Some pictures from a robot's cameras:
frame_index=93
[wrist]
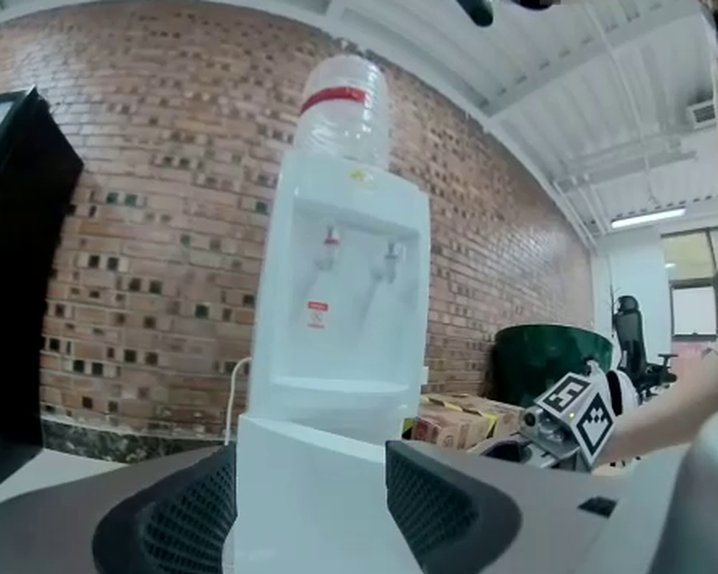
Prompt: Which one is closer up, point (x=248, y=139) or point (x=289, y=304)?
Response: point (x=289, y=304)

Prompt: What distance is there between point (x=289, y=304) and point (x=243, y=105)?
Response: around 1.07 m

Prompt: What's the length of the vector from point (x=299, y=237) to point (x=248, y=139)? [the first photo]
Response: around 0.82 m

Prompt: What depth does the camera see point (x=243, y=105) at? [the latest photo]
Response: around 0.89 m

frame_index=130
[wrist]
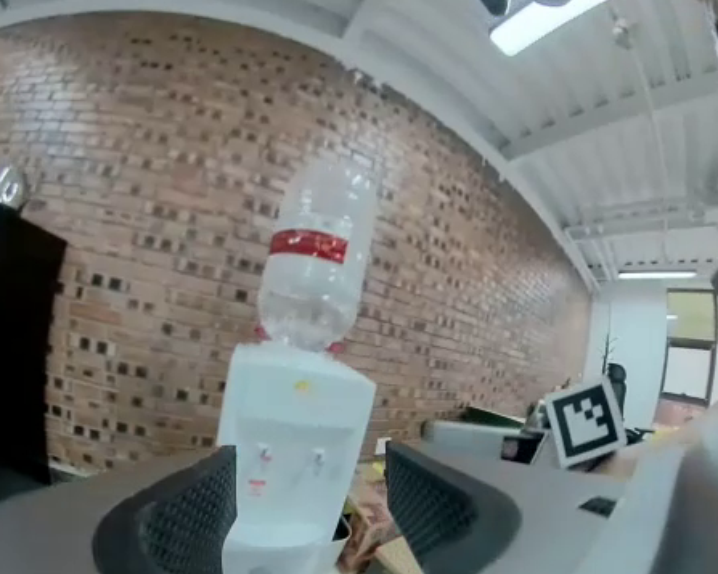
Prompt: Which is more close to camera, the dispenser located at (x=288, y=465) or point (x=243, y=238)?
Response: the dispenser located at (x=288, y=465)

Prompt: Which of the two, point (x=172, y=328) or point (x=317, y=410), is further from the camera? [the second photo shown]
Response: point (x=172, y=328)

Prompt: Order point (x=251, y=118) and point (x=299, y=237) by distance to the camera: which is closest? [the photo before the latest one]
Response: point (x=299, y=237)

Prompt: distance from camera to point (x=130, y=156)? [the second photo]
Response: around 0.66 m

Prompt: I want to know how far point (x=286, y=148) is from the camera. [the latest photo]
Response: around 1.00 m

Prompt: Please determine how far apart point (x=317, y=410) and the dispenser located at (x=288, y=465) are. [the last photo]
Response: around 0.14 m

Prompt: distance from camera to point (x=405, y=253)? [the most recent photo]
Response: around 1.29 m

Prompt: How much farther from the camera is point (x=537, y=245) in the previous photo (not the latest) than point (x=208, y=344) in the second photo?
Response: 1.40 m

